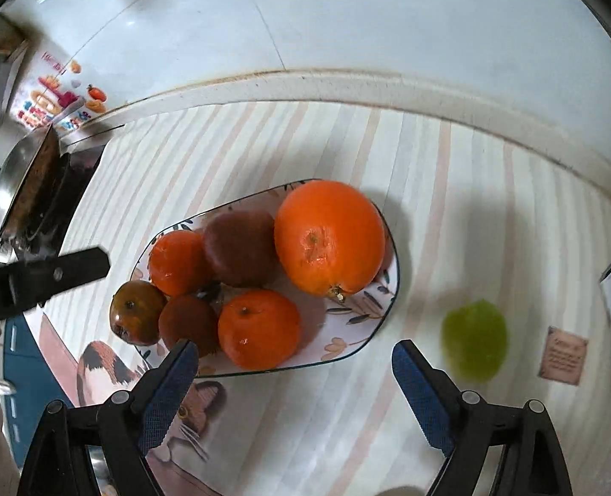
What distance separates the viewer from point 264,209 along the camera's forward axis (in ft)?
0.808

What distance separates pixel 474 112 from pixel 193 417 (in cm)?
45.5

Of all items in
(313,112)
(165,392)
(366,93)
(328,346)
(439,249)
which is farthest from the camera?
(313,112)

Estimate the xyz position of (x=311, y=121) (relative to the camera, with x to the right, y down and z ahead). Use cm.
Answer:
(0.9, -15.9, 30.2)

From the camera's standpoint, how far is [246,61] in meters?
0.286

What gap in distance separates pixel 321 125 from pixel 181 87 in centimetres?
26.7

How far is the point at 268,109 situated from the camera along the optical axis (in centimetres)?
32.9

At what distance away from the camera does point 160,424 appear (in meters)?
0.065

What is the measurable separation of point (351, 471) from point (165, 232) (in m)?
0.304

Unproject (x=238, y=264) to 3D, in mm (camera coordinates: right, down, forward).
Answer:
(-50, 12, 193)

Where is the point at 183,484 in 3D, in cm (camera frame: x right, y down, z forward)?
(-13.7, 26.6, 18.2)

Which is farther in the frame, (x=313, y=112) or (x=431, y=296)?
(x=313, y=112)

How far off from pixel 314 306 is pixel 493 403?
0.619 ft

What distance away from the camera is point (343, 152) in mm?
274

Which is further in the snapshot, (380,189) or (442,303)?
(380,189)

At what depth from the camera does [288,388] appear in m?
0.205

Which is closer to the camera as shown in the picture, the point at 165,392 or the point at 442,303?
the point at 165,392

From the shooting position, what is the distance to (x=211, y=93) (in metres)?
0.345

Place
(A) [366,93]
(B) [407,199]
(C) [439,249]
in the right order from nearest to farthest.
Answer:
(C) [439,249], (B) [407,199], (A) [366,93]

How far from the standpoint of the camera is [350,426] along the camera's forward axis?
18.1 cm

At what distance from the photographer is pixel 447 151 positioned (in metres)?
0.245

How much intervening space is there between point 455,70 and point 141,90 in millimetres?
510

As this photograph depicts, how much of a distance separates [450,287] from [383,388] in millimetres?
103
